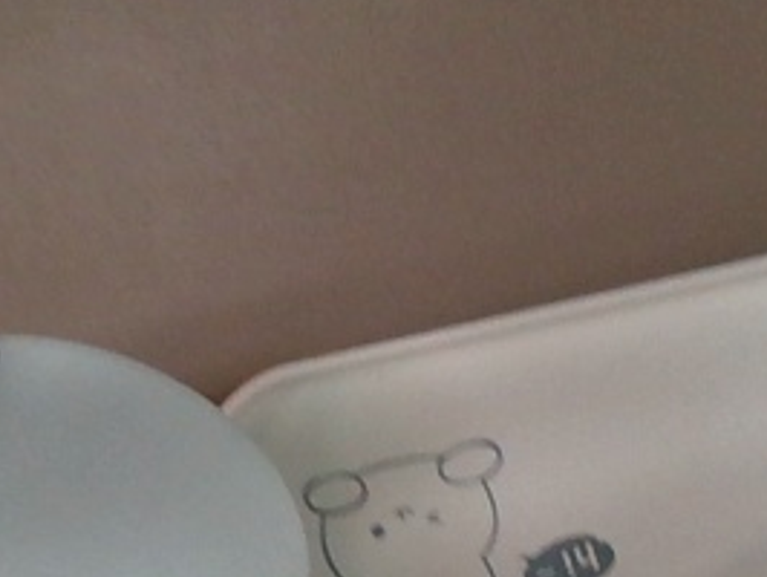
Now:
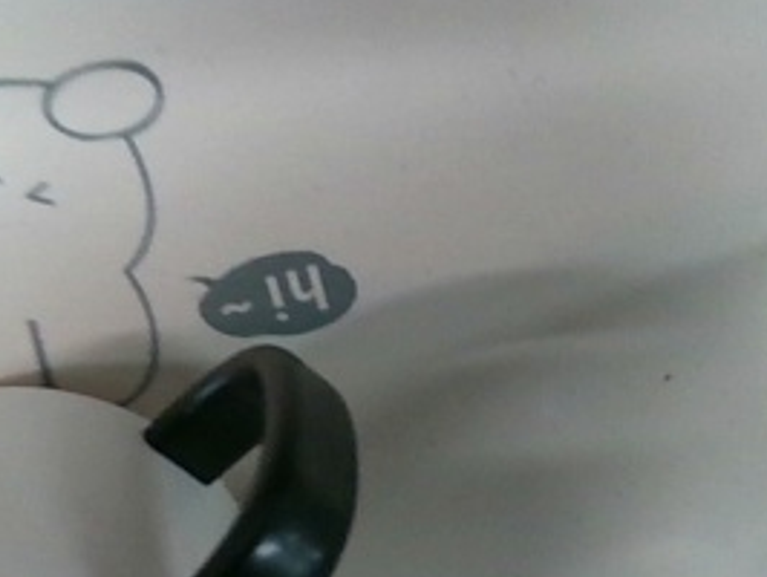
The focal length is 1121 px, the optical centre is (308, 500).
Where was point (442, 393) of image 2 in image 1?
out of view
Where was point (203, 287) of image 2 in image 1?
[525, 562]
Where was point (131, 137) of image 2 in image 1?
[484, 480]
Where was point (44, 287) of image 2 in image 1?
[434, 570]
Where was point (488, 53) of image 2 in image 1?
[675, 415]
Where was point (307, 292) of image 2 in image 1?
[586, 559]
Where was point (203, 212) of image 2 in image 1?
[525, 517]
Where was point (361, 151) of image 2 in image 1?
[611, 474]
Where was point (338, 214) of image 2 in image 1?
[601, 511]
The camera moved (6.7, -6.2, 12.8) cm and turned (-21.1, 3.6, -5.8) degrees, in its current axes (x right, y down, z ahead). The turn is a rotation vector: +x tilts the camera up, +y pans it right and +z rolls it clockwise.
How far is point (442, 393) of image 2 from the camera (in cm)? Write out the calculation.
Same point in image 1: out of view, so can't triangulate
Depth by eye ≈ 21.5 cm
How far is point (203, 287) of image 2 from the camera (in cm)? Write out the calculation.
Same point in image 1: (525, 562)
Lens distortion: small
Corrected for the turn = (525, 562) rotated by (21.1, -3.6, 5.8) degrees = (474, 159)
Shift in x = 474 - 203 = 271 px
Pixels from centre = 474 - 308 = 166 px
Depth = (focal length * move right - pixels from centre * move ahead) / shift = (1121 * 6.7 - 166 * 12.8) / 271 = (7510.7 - 2124.8) / 271 = 5385.9 / 271 = 19.9 cm
